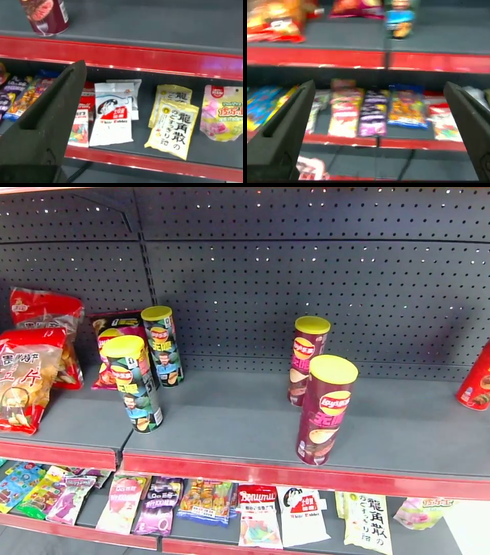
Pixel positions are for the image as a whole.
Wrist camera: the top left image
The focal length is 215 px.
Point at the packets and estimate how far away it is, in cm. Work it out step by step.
Position in the image: (174, 120)
Endpoints: (156, 121), (192, 133)
Apparent size = sqrt((192 - 156)**2 + (133 - 121)**2) = 38 px
Real size ~ 12.2 cm
Depth = focal length * real size / apparent size = 215 * 12.2 / 38 = 69.0 cm
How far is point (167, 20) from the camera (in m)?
0.41
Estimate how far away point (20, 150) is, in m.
0.07
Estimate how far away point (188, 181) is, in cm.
100.1
